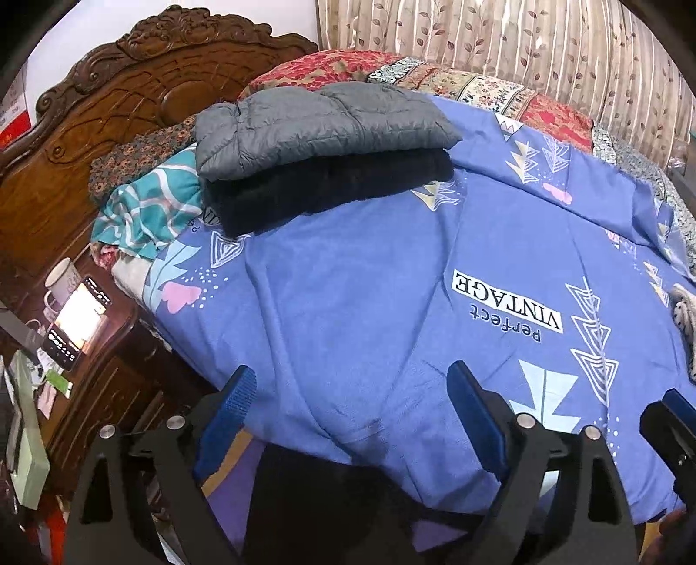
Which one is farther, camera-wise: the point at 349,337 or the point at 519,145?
The point at 519,145 is further.

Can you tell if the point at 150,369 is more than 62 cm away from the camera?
no

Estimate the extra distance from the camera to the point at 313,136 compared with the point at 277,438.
Roughly 10 cm farther from the camera.

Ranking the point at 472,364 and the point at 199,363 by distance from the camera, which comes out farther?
The point at 199,363 is the more distant one.

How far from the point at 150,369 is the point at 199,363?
About 20 cm.

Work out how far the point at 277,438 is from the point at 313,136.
The distance is about 39 cm.

